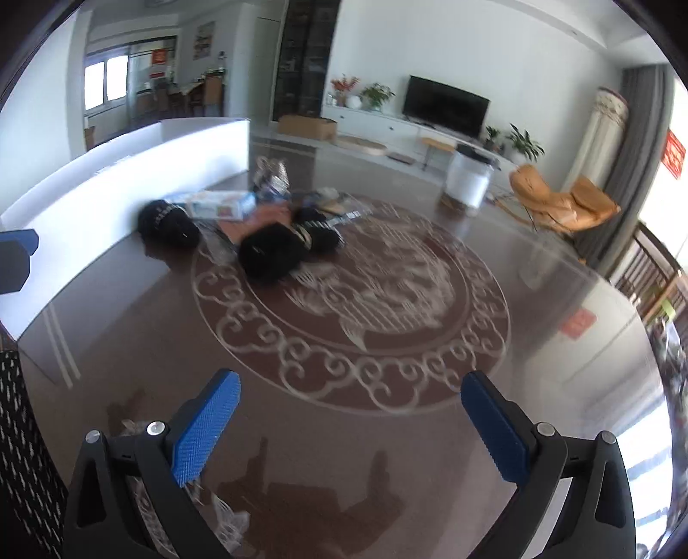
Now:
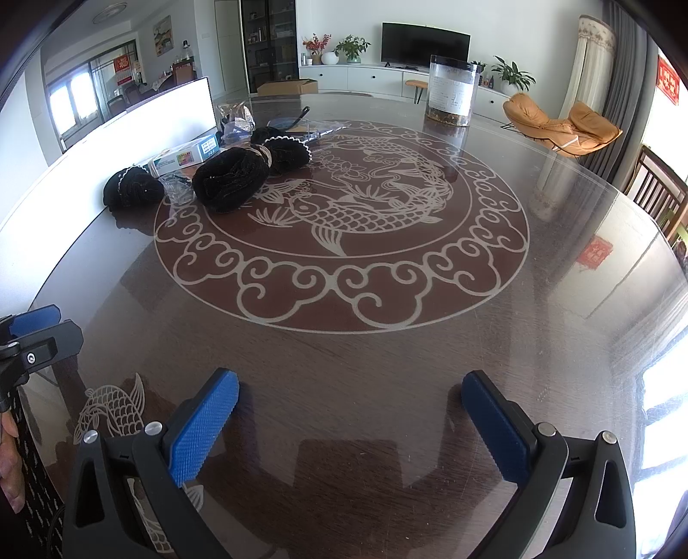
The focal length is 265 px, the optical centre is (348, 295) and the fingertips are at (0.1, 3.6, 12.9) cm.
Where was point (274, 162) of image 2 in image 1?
[312, 247]
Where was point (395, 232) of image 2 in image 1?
[405, 333]
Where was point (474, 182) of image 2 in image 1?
[472, 285]
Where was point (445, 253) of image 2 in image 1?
[440, 354]
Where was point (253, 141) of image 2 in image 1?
[294, 219]
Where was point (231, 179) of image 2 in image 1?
[275, 260]
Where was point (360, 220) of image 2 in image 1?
[378, 318]
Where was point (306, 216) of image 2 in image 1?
[335, 306]
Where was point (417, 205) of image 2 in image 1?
[424, 308]
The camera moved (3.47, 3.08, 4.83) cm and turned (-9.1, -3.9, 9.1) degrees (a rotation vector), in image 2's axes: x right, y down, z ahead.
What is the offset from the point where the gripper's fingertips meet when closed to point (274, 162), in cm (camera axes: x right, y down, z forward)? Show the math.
In image 1: (312, 247)
Lens distortion: too large to triangulate
Estimated depth ≈ 20.6 cm
Right of the camera ≈ -6.5 cm
Down from the camera ≈ -11.7 cm
From the fingertips = (right, down, depth) - fingertips = (-6.5, -11.7, 20.6) - (0.1, 3.6, 12.9) = (-6.6, -15.3, 7.7) cm
If I closed now, would that point be between the fingertips? no
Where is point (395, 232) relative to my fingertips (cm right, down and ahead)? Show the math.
In image 1: (405, 333)
Lens distortion: small
Without the rotation = (405, 333) rotated by (9.1, 3.9, -9.1) degrees = (426, 280)
Shift in y = 280 - 232 = 48 px
Pixels from centre = 280 - 295 = -15 px
Depth = (focal length × move down - pixels from centre × move ahead) / shift = (265 × 3.08 - (-15) × 4.83) / 48 = (816.2 - (-72.45)) / 48 = 888.65 / 48 = 18.5 cm
Right of the camera ≈ 3.4 cm
Down from the camera ≈ -4.5 cm
From the fingertips = (right, down, depth) - fingertips = (3.4, -4.5, 18.5) - (0.1, 3.6, 12.9) = (3.3, -8.1, 5.6) cm
If I closed now, would that point be between the fingertips? no
